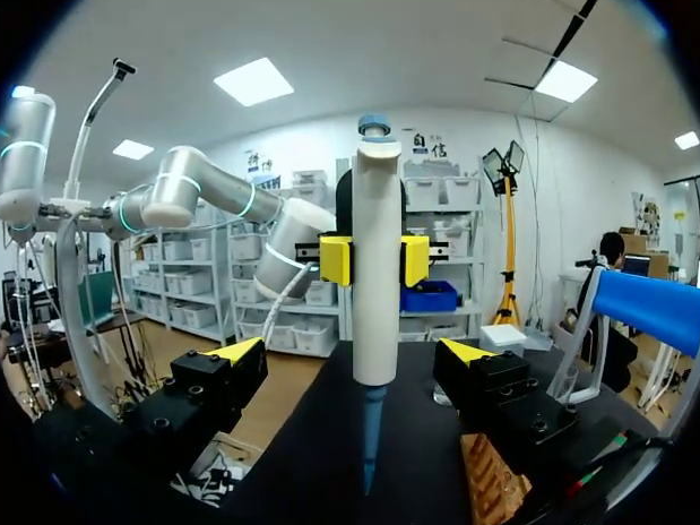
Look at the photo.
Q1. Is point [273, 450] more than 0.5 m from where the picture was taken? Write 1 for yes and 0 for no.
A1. 0

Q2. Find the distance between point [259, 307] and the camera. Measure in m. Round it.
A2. about 2.14 m

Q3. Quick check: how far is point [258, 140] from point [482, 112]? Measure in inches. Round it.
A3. about 109 in

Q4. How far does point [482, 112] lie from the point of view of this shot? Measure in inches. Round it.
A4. about 80 in

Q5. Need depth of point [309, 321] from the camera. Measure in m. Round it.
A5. about 2.24 m

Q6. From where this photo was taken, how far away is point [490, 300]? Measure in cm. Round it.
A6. about 215 cm

